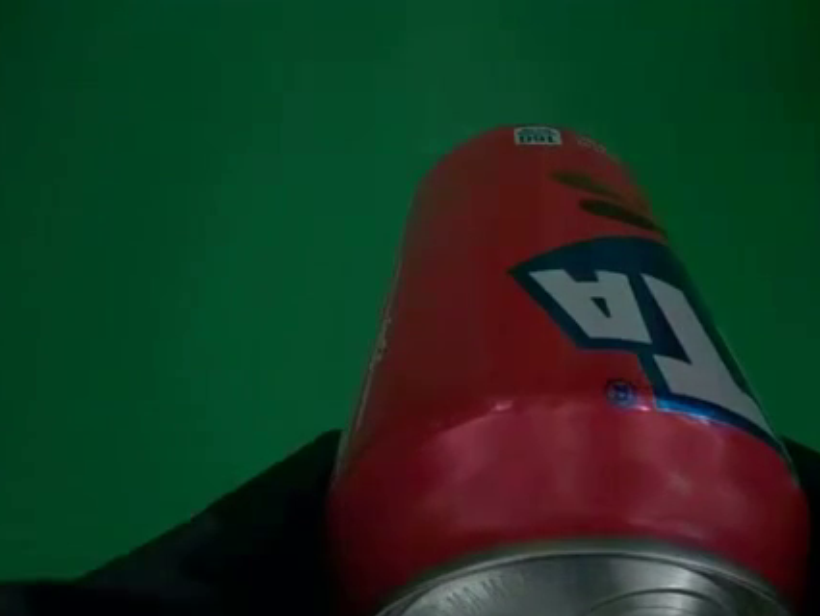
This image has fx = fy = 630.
Operator: From what the wrist cam shows, up or down to be dead-on the red soda can?
Robot: up
Operator: The red soda can — depth, in inches?
Robot: 2.9
